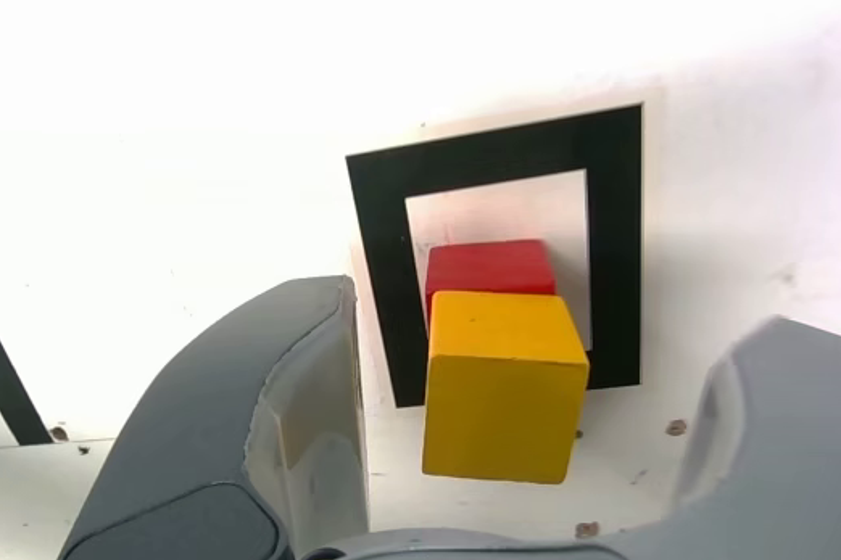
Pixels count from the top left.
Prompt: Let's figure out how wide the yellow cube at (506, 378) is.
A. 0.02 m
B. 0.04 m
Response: B.

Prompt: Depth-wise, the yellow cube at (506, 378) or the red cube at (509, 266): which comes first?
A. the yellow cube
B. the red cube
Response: A.

